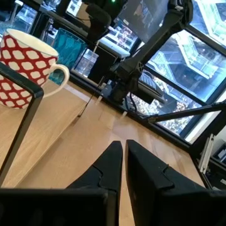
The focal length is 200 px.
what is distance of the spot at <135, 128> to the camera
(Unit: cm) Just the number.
70.3
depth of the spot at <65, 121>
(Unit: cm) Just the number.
37.1
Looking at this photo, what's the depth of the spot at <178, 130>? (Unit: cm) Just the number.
83.5
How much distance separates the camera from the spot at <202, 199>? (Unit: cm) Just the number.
3.5
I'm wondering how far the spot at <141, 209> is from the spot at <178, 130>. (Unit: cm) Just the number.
80.4
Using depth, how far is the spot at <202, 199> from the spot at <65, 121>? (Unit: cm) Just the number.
35.2
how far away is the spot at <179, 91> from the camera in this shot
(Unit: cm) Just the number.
234.7
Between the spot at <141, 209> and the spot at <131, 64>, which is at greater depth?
spot at <131, 64>
